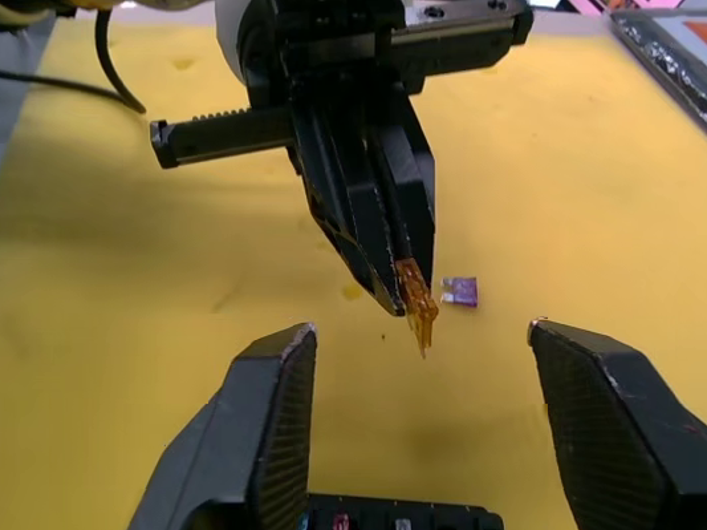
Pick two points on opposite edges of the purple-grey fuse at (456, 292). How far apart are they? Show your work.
Actual size ≈ 1.8 cm
Opposite edges: (442, 292), (476, 292)
Size in pixels = 476 − 442 = 34 px
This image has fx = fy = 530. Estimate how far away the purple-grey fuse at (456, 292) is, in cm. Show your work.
Depth = focal length × actual size ÷ size in pixels = 530 × 1.8 ÷ 34 = 28.1 cm
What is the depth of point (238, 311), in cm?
24.0
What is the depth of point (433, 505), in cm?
17.9
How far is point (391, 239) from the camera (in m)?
0.150
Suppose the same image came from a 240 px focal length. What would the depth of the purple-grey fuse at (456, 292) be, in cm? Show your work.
Depth = focal length × actual size ÷ size in pixels = 240 × 1.8 ÷ 34 = 12.7 cm
